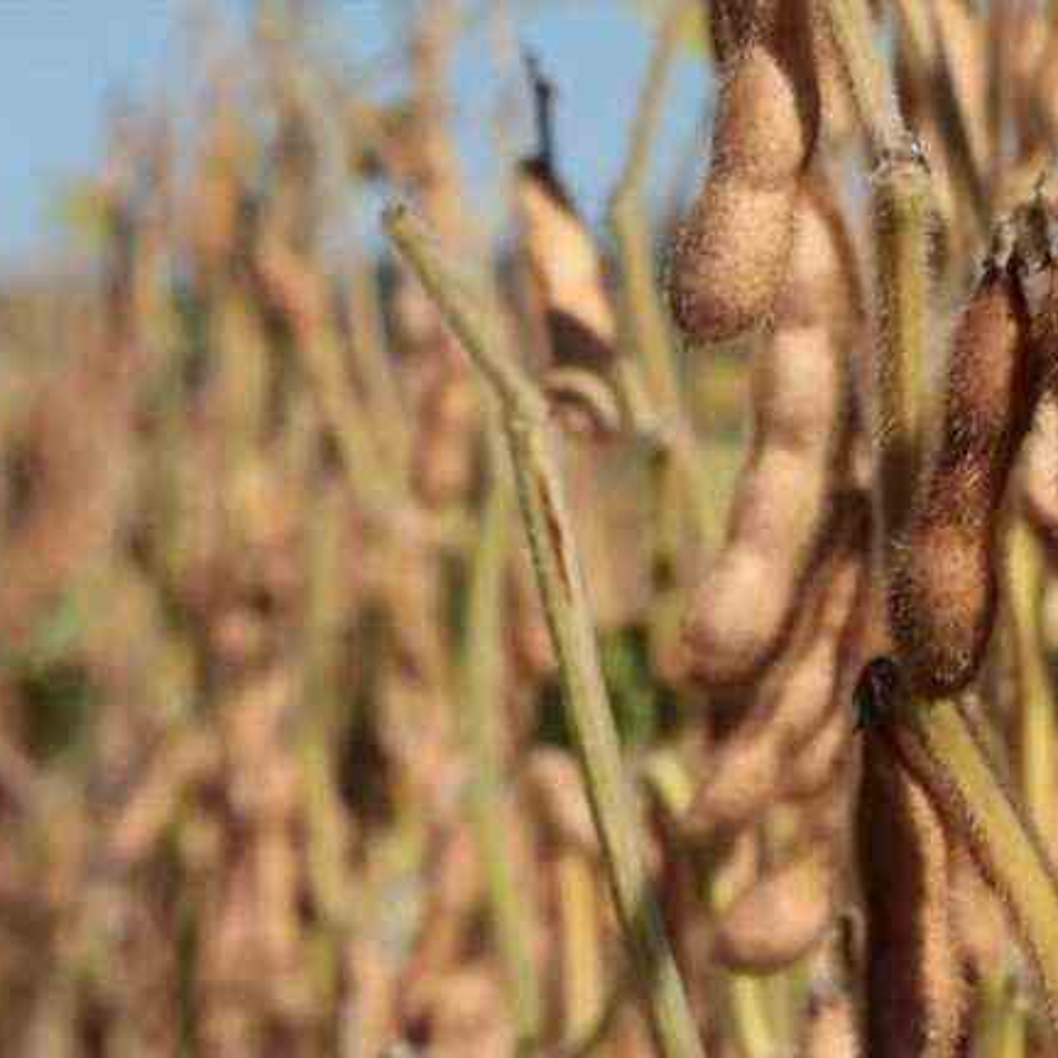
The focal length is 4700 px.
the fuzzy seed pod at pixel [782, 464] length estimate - 5 centimetres
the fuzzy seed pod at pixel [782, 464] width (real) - 1 centimetre
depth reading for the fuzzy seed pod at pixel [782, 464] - 46 centimetres
